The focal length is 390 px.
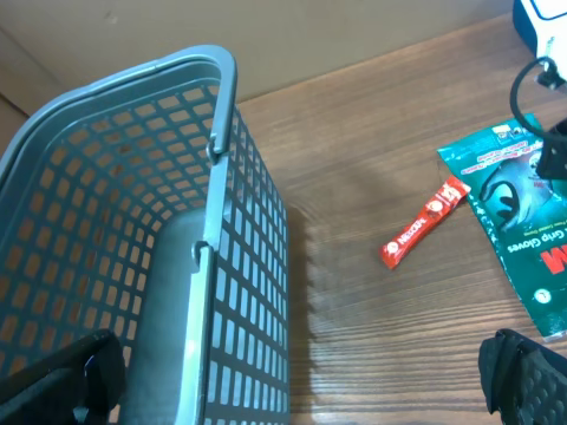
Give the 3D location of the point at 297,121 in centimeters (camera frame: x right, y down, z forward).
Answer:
(2.6, -17.2, 72.1)

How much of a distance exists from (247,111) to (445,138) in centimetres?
40.0

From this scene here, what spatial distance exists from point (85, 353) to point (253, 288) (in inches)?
11.71

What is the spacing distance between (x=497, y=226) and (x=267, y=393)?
34.1 centimetres

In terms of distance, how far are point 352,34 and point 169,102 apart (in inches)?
15.24

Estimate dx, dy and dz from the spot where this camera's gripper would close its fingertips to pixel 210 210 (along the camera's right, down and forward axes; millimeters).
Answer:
(-63, -36, 216)

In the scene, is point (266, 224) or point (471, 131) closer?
point (266, 224)

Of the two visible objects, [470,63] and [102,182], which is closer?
[102,182]

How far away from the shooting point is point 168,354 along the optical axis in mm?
551

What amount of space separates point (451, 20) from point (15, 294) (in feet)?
2.54

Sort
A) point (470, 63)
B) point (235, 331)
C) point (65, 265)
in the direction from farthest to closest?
1. point (470, 63)
2. point (65, 265)
3. point (235, 331)

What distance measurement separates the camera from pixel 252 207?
416 mm

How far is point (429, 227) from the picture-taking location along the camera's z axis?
1.642 ft

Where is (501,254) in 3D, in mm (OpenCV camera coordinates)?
(265, 51, 448)

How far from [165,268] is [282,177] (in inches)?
9.60

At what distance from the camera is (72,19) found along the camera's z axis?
2.199 feet

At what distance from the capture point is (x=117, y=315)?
1.836 feet

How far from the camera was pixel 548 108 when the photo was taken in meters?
0.53

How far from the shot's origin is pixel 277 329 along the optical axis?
439mm

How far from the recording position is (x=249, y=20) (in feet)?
2.20

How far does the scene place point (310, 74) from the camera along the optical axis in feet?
2.50

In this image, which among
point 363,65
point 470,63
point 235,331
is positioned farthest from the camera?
point 363,65

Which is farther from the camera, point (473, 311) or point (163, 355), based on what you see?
point (163, 355)

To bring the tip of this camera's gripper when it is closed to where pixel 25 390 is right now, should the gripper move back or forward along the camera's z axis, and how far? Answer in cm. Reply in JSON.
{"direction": "back", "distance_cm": 2.8}

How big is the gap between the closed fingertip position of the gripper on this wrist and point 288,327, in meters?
0.44

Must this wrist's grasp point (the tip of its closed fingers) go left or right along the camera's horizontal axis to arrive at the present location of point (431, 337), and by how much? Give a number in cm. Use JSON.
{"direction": "right", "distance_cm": 17.1}

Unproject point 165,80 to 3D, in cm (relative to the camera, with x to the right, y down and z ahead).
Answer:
(-13.7, -15.4, 45.6)
